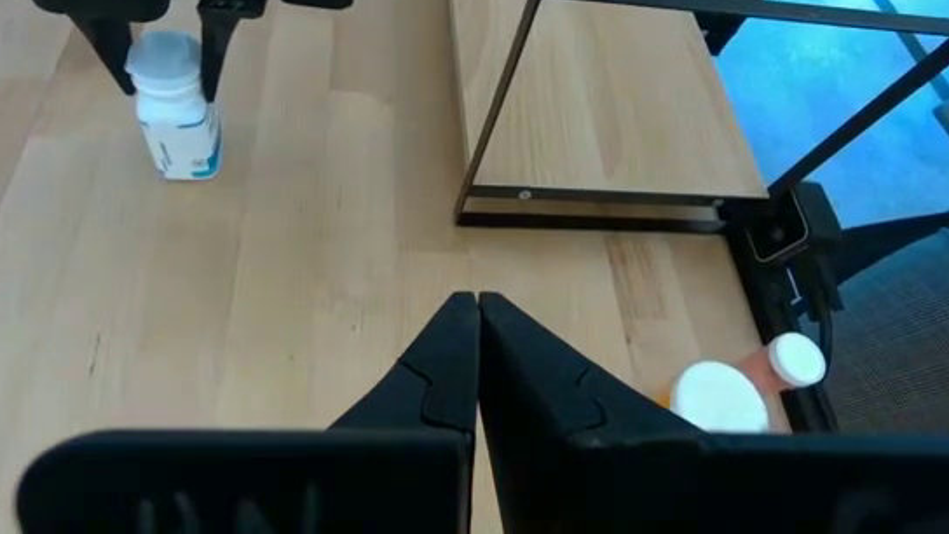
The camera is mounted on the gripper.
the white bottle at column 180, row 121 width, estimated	3.6 cm
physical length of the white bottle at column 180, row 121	8.9 cm
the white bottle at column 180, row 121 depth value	31.4 cm
